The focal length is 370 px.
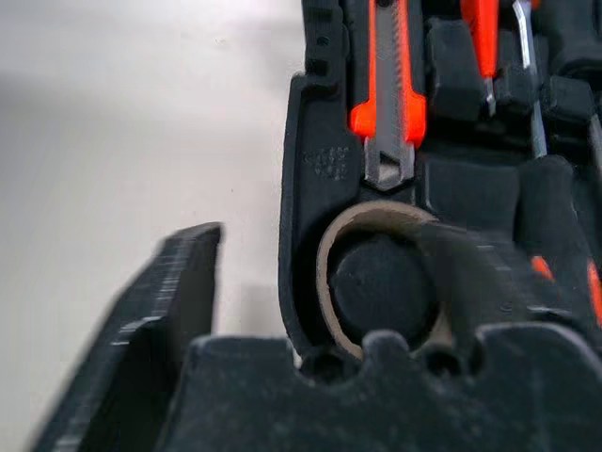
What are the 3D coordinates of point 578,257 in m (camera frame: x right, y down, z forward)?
(0.093, 0.011, 0.121)

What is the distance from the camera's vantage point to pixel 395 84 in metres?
0.146

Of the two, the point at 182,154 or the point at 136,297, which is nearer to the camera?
the point at 136,297

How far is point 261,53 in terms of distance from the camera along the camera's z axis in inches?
6.94

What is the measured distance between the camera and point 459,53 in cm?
15.0

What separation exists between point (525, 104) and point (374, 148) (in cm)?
6.7

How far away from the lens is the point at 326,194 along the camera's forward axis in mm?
126

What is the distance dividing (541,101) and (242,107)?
0.127 meters

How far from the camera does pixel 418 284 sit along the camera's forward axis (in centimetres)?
12.0

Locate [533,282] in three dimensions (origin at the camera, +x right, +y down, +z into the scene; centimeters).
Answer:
(4.3, 1.1, 6.7)

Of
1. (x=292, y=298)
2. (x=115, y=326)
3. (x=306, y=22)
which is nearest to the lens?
(x=115, y=326)

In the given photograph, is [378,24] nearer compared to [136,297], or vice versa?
[136,297]

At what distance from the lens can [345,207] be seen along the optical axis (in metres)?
0.125

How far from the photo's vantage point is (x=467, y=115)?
14.8cm

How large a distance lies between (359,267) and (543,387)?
7.3cm

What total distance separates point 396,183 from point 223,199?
0.215ft

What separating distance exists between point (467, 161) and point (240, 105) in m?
0.099

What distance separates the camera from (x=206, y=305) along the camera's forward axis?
3.49 inches

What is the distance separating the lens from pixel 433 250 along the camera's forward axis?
0.346 ft

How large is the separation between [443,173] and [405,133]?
20 millimetres

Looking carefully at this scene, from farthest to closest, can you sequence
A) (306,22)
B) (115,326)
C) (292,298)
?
(306,22)
(292,298)
(115,326)

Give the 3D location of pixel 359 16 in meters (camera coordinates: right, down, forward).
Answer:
(0.027, -0.088, 0.157)

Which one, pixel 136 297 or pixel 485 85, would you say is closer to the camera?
pixel 136 297
